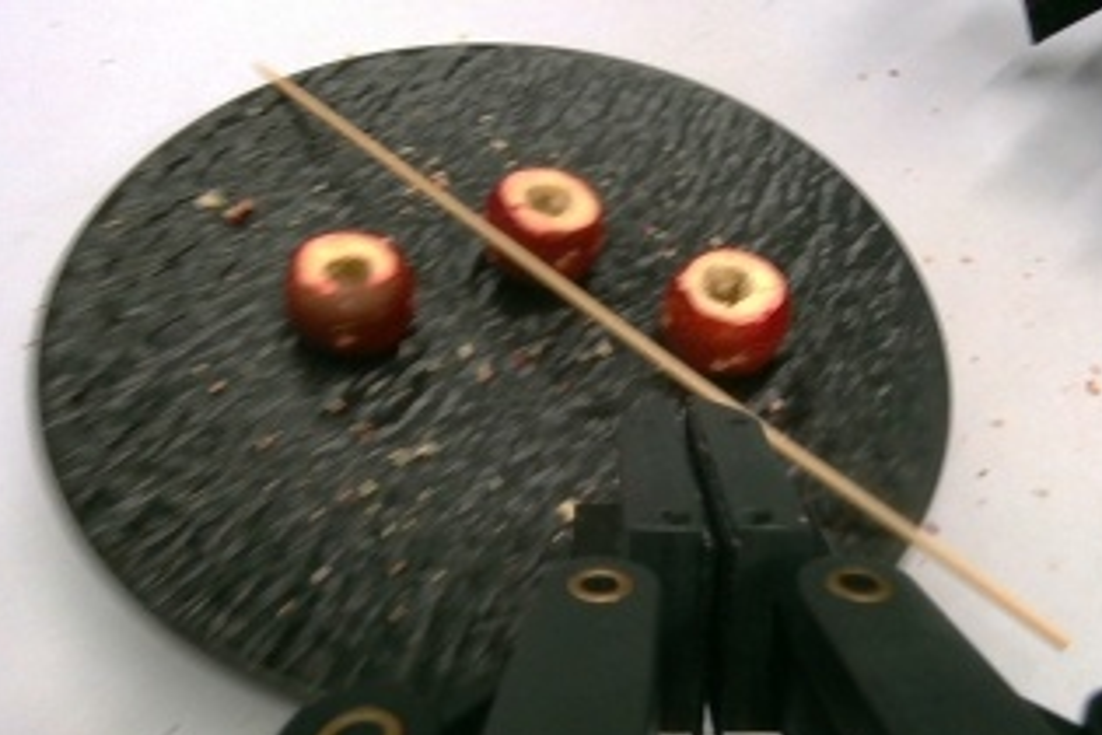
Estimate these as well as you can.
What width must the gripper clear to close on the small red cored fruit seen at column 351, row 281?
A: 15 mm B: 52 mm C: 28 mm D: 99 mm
C

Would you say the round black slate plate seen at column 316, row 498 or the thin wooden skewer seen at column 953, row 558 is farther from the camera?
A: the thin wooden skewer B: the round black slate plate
A

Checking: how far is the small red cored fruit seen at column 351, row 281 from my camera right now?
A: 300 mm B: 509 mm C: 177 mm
C

